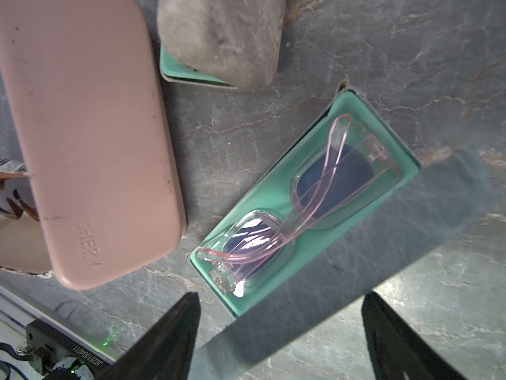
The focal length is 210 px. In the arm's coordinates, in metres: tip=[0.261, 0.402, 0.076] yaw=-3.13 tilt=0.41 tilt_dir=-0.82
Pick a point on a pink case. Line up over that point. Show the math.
Pink case: pixel (73, 50)
Where the gripper would land: (303, 246)
Gap right in the picture: about -0.096 m
Gap up in the picture: about 0.105 m
Picture right, in the arm's axes = (cos(yaw), sin(yaw)) = (cos(-3.13), sin(-3.13)) = (-1.000, -0.012)
Picture up, in the arm's axes = (-sin(yaw), cos(yaw)) = (0.012, -1.000)
Move = gap right * picture right + gap up * picture up = -0.096 * (-1.000, -0.012) + 0.105 * (0.012, -1.000) = (0.097, -0.104) m
Goal = tip + move = (0.261, 0.402) + (0.097, -0.104) = (0.358, 0.298) m
Length of the move = sqrt(0.097^2 + (-0.104)^2) = 0.142 m
Lined up to begin with (within 0.02 m)? 0.142 >= 0.02, so no
